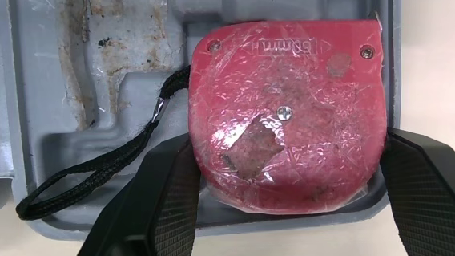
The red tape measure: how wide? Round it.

roughly 6 centimeters

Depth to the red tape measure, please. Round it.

The camera is 9 centimeters from the red tape measure.

